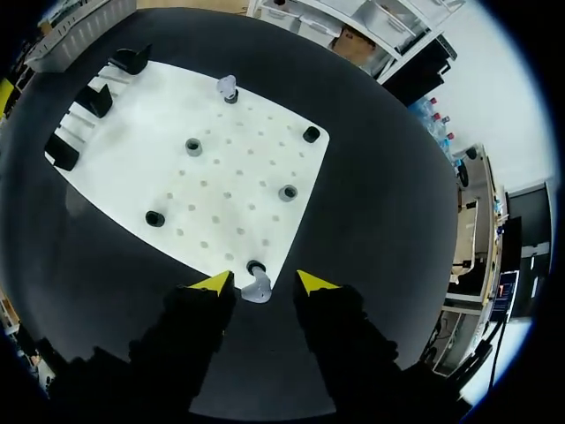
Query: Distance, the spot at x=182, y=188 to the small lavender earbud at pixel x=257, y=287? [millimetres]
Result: 87
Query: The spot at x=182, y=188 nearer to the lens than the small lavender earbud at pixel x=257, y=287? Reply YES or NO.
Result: NO
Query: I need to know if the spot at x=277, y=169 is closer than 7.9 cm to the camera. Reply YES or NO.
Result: NO
